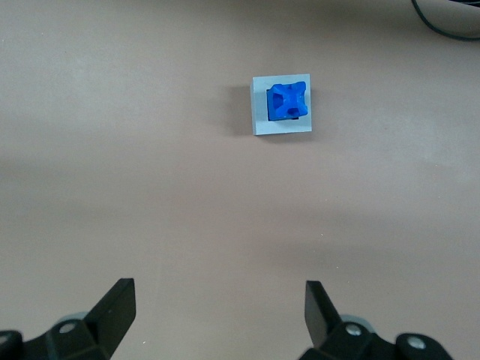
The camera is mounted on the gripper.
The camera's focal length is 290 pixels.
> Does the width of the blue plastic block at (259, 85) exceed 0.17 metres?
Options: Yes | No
No
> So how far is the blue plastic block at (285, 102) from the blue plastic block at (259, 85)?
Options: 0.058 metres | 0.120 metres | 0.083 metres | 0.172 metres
0.058 metres
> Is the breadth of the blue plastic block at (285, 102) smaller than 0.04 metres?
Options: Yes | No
No
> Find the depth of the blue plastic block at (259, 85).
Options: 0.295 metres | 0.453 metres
0.453 metres
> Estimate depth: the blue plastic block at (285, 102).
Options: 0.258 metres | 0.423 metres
0.423 metres
